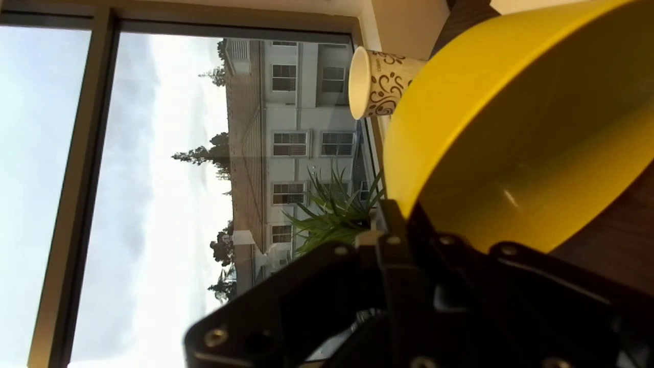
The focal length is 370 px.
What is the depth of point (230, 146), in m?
1.39
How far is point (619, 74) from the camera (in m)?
0.19
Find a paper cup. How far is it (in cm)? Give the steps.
Location: (380, 82)
Opposite edges: (377, 115), (390, 54)
Apparent span = sqrt((390 - 377)^2 + (115 - 54)^2) = 62 px
True span: about 7.4 cm
Distance = focal length * true span / apparent span = 370 * 7.4 / 62 = 44.2 cm
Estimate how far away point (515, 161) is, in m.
0.25
